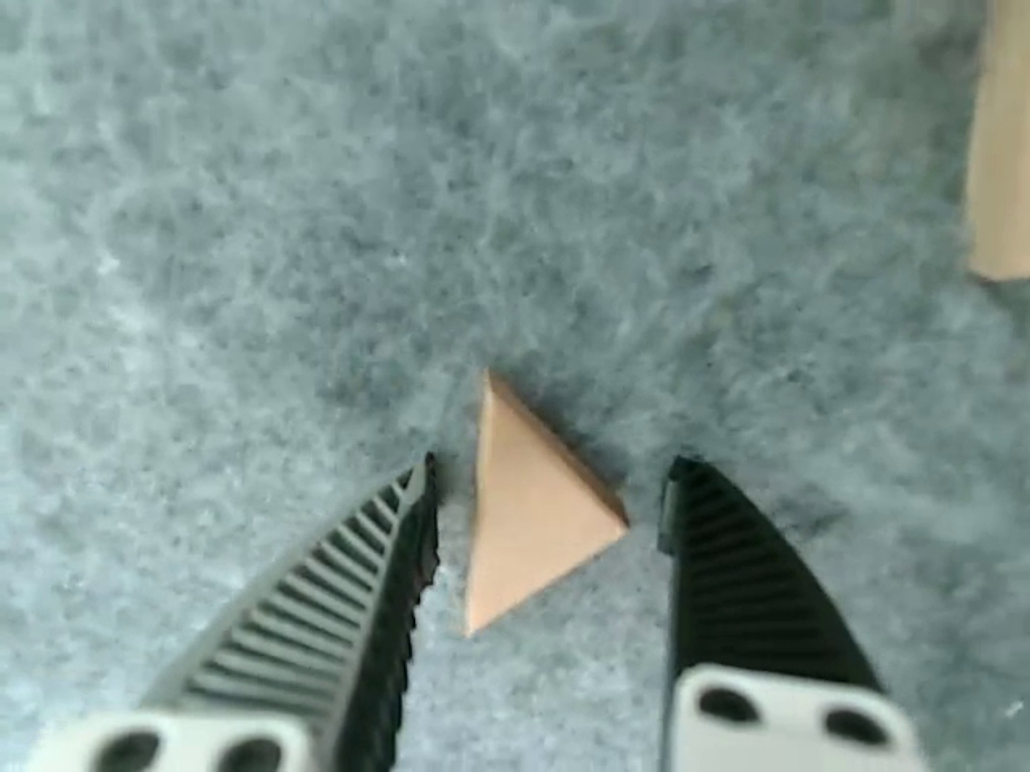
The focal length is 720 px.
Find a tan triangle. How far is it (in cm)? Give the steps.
Location: (549, 515)
Endpoints: (477, 503), (623, 514)
Size in pixels = √((623 − 477)² + (514 − 503)²) = 146 px
Actual size ≈ 2.4 cm
Distance from the camera = focal length × actual size / size in pixels = 720 × 2.4 / 146 = 11.8 cm
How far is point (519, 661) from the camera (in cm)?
13.8
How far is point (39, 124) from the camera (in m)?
0.100
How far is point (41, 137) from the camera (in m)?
0.101
